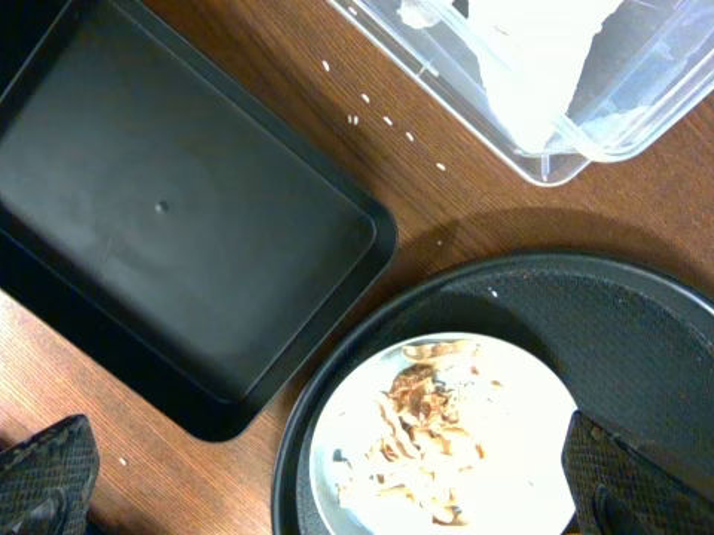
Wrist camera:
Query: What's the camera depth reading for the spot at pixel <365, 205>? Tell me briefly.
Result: Roughly 32.3 cm.
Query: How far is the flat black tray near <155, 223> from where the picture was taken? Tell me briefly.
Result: About 32.1 cm from the camera.
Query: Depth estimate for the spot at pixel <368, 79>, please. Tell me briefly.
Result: About 31.5 cm from the camera.
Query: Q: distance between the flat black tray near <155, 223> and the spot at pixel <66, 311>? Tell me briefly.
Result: They're about 8.3 cm apart.
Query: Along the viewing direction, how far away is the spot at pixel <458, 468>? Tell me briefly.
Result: Maybe 33.8 cm.
